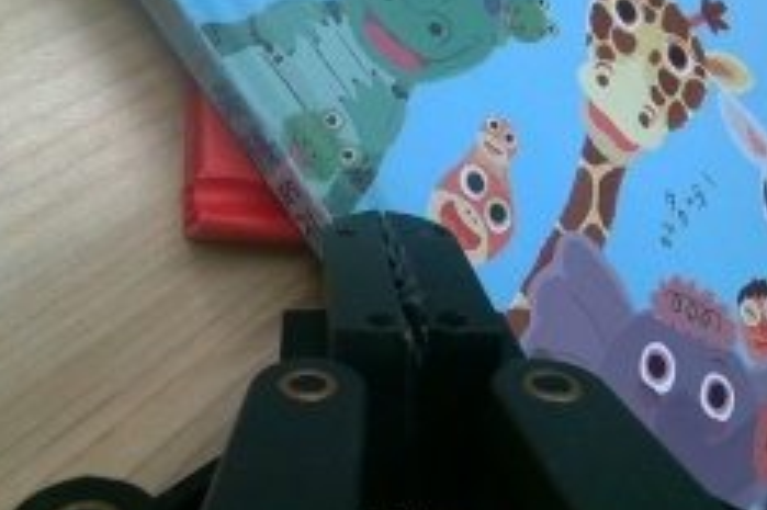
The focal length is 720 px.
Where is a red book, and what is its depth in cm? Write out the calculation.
Location: (225, 192)
Edge pixels: (185, 211), (252, 163)
Span in pixels = √((252 − 185)² + (211 − 163)²) = 82 px
Physical span ≈ 1.3 cm
Distance from the camera = focal length × physical span ÷ span in pixels = 720 × 1.3 ÷ 82 = 11.4 cm
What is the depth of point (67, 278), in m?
0.108
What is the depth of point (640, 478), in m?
0.060
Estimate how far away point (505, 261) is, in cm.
12.3
